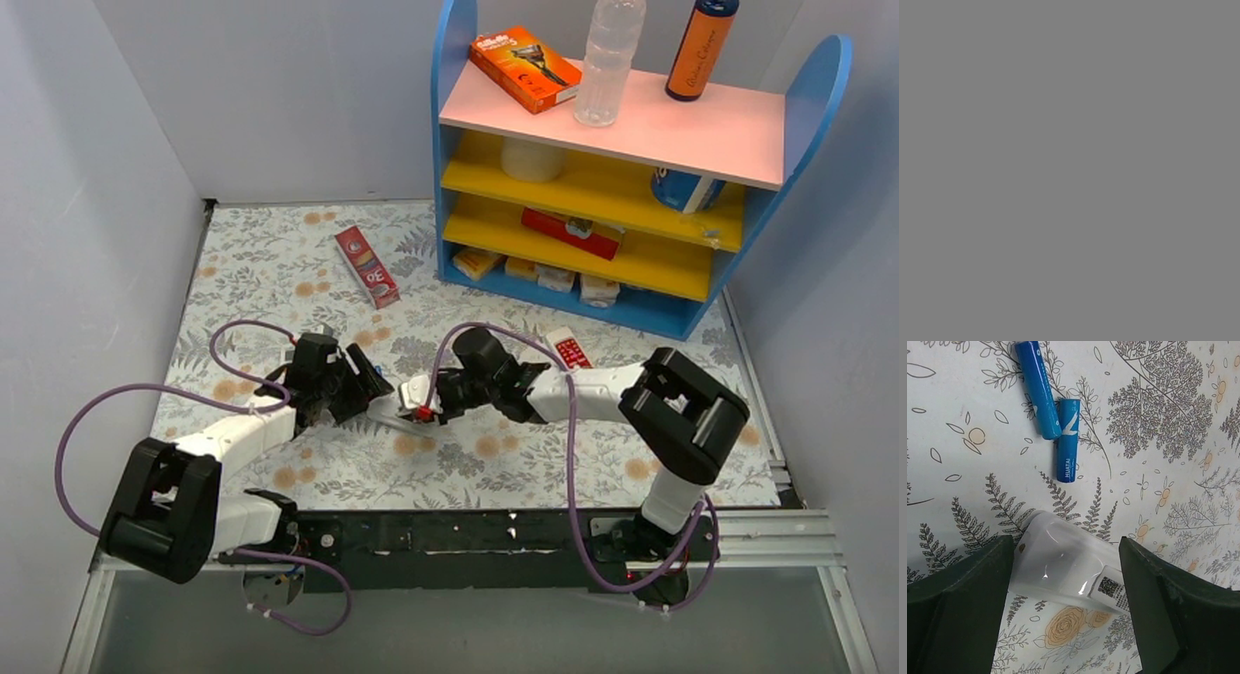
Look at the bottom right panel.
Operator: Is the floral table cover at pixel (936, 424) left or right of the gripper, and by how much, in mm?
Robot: left: 52 mm
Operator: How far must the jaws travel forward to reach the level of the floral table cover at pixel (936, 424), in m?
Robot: 0.015 m
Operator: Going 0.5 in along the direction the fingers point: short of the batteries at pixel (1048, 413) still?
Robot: yes
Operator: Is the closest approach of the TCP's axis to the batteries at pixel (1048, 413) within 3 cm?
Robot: no
